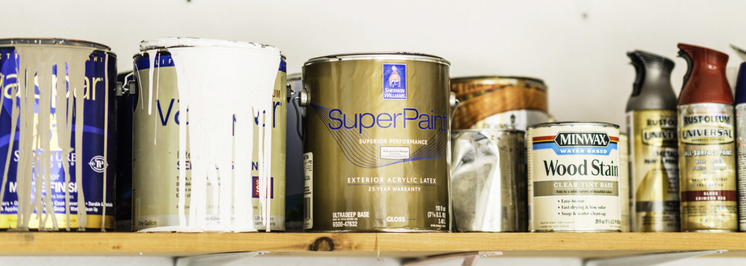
* **the surface at column 679, row 187 depth estimate:** 5 feet
* **the valspar paint can at column 209, row 136 distance from the spray paint can at column 706, row 143:** 2 feet
* **shallower of the surface at column 270, row 222 and the surface at column 293, row 11:** The surface at column 270, row 222
* **the valspar paint can at column 209, row 136 depth from viewpoint:** 4 feet
* **depth at the surface at column 1, row 91:** 4 feet
